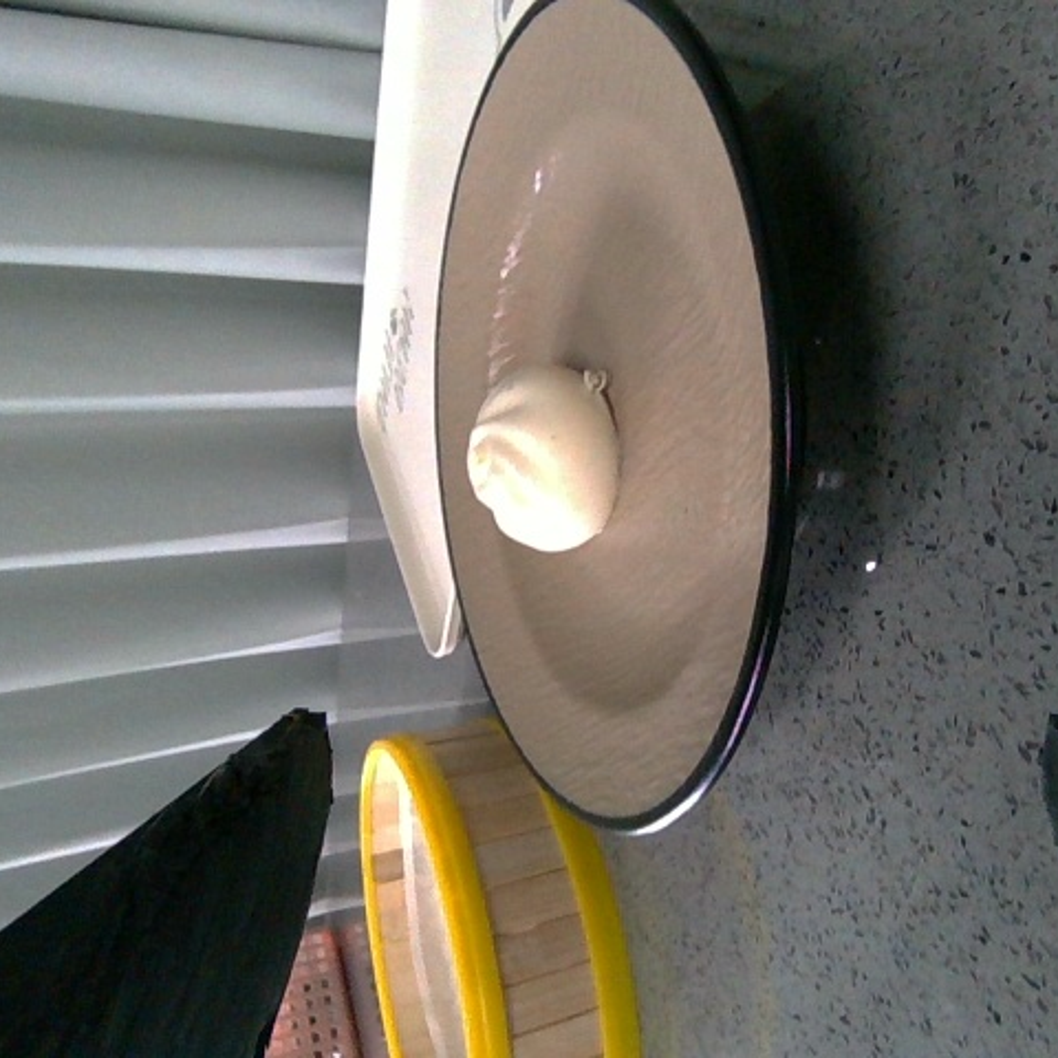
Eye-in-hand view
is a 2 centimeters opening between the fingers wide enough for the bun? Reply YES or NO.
NO

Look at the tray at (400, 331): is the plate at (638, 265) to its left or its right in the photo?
right

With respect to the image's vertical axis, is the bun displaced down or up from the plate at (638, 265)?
down

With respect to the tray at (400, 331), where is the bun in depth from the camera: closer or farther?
closer

